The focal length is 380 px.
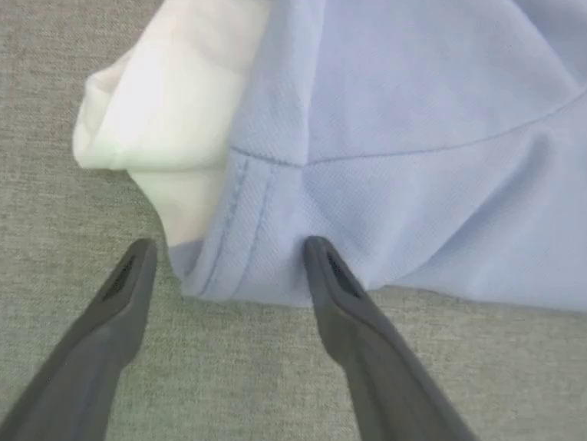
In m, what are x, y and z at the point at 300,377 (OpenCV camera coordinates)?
(0.002, 0.055, 0.133)

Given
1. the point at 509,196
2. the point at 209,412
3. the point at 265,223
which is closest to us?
the point at 265,223

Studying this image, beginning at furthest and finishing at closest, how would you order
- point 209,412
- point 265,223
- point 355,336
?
point 209,412 → point 265,223 → point 355,336

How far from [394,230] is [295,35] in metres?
0.07

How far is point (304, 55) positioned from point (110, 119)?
58mm

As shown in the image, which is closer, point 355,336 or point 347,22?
point 355,336

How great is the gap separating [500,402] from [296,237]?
106 mm

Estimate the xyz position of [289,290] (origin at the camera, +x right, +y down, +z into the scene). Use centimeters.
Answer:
(-0.1, 2.1, 11.5)

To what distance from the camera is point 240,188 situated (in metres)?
0.10

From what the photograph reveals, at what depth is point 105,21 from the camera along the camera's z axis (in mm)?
121

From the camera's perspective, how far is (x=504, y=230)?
0.14m

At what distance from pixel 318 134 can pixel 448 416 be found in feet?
0.28

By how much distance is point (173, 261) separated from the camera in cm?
11.5

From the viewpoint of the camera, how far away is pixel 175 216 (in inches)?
4.50

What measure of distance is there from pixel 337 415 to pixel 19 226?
0.13 metres

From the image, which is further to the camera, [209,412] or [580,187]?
[580,187]

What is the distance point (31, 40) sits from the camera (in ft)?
0.37

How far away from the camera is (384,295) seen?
0.464 feet

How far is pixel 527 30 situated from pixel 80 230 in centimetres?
16.7

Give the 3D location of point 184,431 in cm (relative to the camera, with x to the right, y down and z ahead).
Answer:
(-3.7, 7.3, 12.3)

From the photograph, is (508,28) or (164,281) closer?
(164,281)

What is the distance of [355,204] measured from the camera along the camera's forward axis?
0.12 metres

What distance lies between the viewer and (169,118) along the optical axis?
0.11 m
